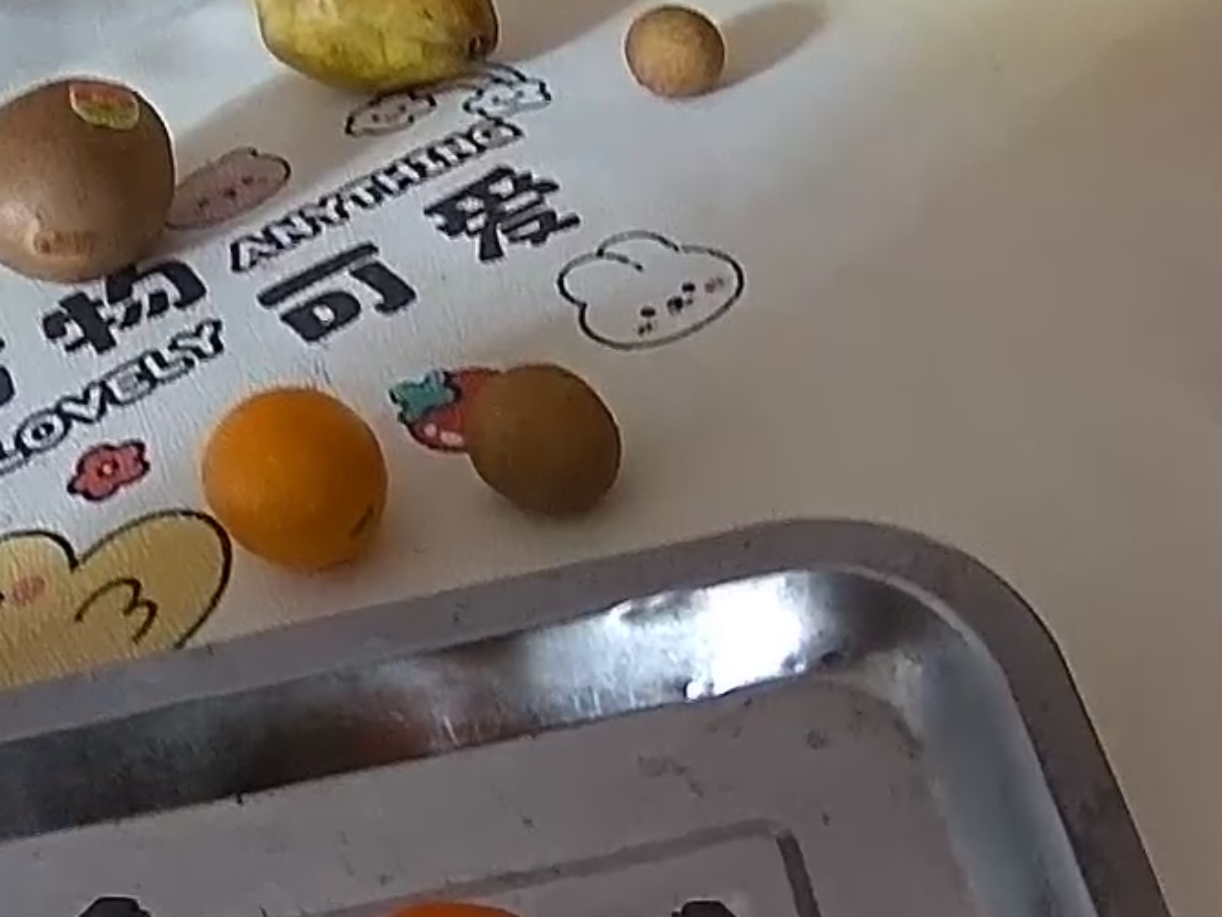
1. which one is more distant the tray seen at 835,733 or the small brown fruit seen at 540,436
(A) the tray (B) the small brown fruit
(B) the small brown fruit
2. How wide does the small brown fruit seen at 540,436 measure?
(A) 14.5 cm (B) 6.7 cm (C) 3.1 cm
(C) 3.1 cm
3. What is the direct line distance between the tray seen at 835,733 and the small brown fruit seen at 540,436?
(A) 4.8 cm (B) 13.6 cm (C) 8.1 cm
(C) 8.1 cm
